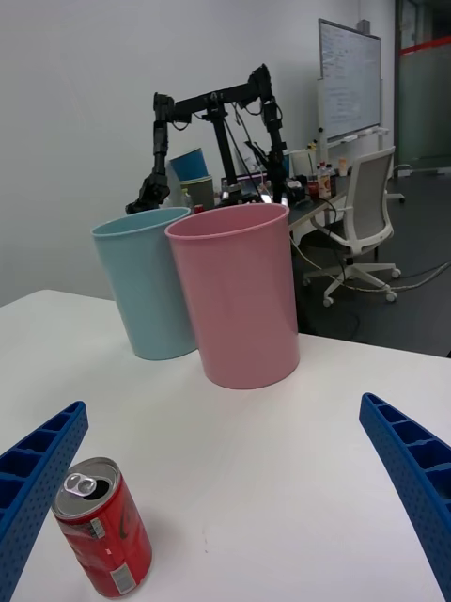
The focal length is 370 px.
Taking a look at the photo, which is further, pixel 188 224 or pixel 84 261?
pixel 84 261

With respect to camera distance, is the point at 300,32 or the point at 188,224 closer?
the point at 188,224

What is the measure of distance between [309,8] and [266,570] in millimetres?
4307

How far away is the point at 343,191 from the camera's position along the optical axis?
2.20m

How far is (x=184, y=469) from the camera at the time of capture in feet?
1.32

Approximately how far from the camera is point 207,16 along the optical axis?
230.0 cm

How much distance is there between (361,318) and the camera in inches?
90.33

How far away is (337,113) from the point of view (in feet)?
11.00

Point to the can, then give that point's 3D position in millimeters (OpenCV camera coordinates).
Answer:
(99, 536), at (-88, 167, 262)

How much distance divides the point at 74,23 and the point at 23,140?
0.62 metres

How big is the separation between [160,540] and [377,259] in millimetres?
3175

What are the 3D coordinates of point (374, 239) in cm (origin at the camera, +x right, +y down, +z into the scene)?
(96.4, -40.8, 232.3)

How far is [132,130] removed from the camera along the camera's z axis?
6.370 feet

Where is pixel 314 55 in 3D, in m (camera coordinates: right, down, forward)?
(0.892, -2.397, 3.513)

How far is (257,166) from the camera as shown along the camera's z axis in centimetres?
270.9

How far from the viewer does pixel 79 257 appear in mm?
1781

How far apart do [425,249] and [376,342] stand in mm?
1579

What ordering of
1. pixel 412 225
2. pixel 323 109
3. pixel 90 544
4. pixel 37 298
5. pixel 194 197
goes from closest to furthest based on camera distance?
1. pixel 90 544
2. pixel 37 298
3. pixel 194 197
4. pixel 323 109
5. pixel 412 225
